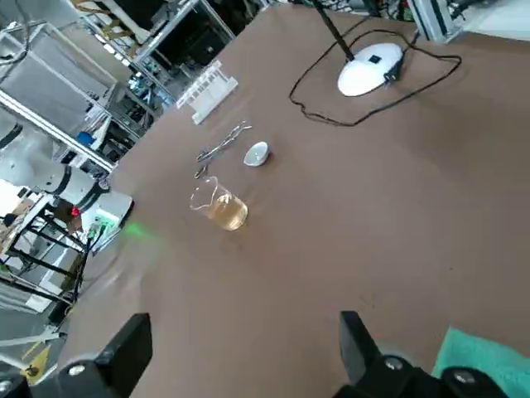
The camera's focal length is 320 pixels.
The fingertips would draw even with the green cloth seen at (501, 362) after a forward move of 10.4 centimetres.
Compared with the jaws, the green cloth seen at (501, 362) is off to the right.
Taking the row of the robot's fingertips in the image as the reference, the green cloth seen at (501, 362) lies below it.
